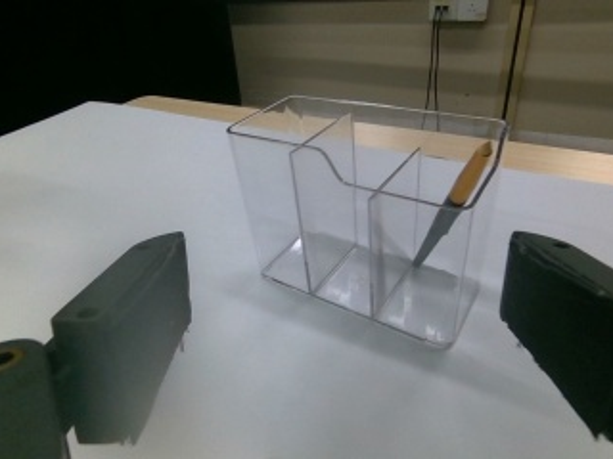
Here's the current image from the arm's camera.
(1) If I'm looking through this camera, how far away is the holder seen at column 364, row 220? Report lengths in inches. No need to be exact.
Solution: 8in.
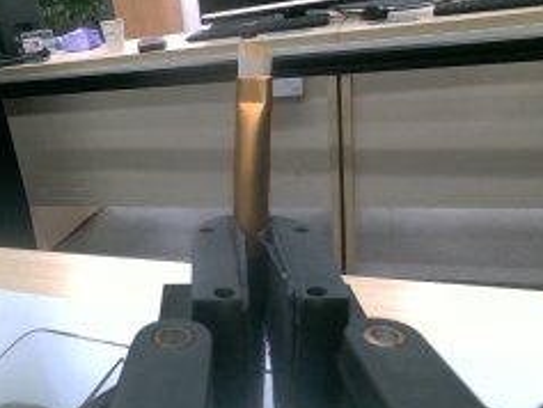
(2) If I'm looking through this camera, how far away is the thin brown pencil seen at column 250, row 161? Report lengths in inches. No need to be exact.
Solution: 4in.
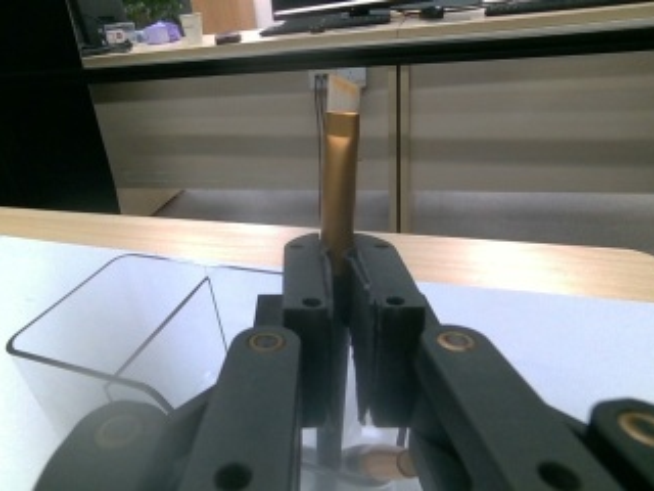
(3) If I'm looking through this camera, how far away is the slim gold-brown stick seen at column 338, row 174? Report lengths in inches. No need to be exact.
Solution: 4in.
